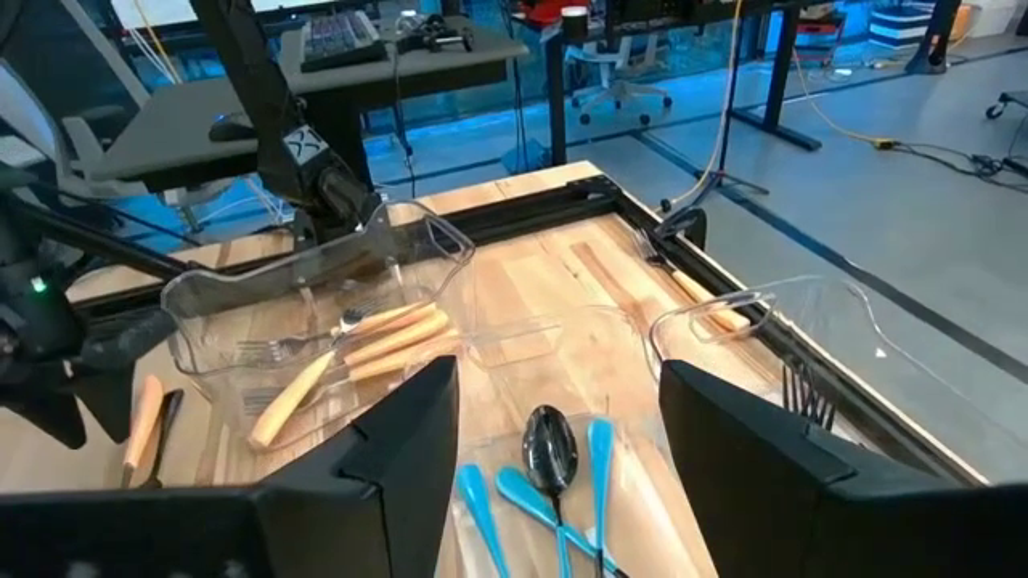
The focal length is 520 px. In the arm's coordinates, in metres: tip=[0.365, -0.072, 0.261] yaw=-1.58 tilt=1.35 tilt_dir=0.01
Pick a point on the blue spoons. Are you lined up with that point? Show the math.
Blue spoons: pixel (546, 458)
Going straight down, the gripper lands: below the image
Gap right in the image ≈ -0.017 m
Gap up in the image ≈ 0.171 m
Image right, in the arm's axes = (cos(yaw), sin(yaw)) = (cos(-1.58), sin(-1.58)) = (-0.009, -1.000)
Image up, in the arm's axes = (-sin(yaw), cos(yaw)) = (1.000, -0.009)
Move = gap right × image right + gap up × image up = -0.017 × (-0.009, -1.000) + 0.171 × (1.000, -0.009) = (0.171, 0.015) m
New position = tip + move = (0.365, -0.072) + (0.171, 0.015) = (0.536, -0.057) m
Distance to move = √(0.171² + 0.015²) = 0.172 m
Lined up (within 0.02 m)? 0.172 ≥ 0.02, so no
